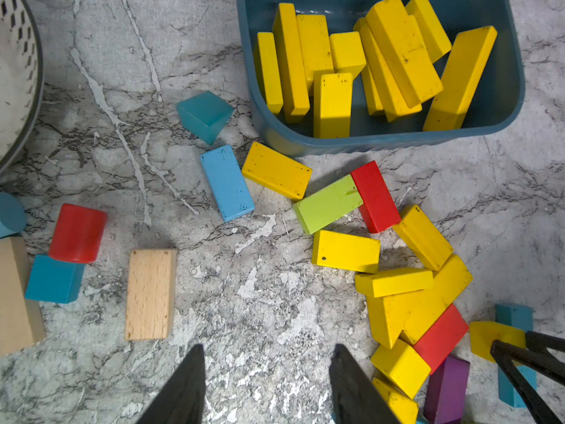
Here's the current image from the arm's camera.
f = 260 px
Query: What distance separates the pale block from the camera?
Result: It's about 7.2 inches away.
Query: Before I go further, how long is one of the yellow building blocks?
Result: About 2.4 inches, I think.
Query: Please tell me the depth of the yellow building blocks as seen from the camera.
Result: That's 9.0 inches.
